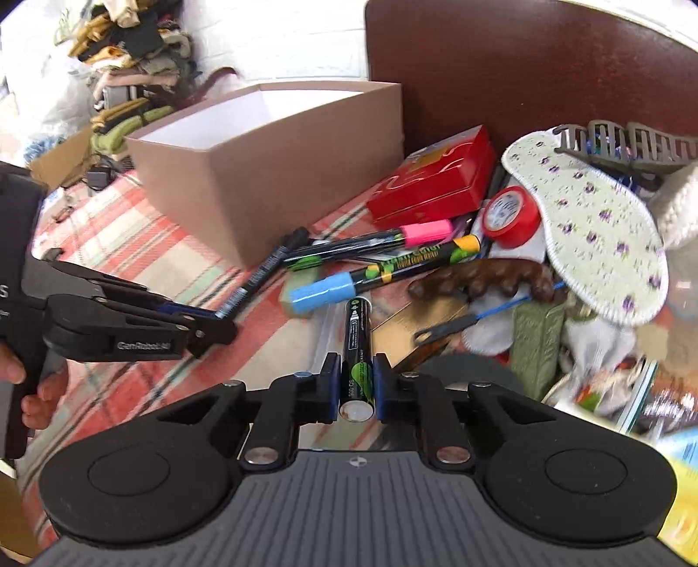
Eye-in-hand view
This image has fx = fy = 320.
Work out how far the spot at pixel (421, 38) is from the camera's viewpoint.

30.2 cm

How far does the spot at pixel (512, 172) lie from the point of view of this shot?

25.2 cm

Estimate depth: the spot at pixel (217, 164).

21.7 cm

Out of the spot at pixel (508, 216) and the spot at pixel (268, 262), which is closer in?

the spot at pixel (508, 216)

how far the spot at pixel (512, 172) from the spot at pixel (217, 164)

24.4 cm

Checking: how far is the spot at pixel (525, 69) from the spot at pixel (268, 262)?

32.5 cm

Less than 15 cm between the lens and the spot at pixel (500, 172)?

no

